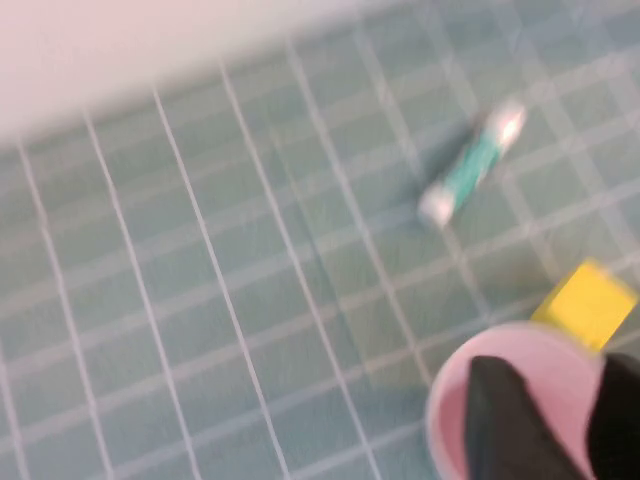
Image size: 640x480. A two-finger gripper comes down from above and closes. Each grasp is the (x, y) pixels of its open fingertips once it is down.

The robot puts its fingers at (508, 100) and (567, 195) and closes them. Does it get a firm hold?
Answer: No

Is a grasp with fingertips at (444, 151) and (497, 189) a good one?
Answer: Yes

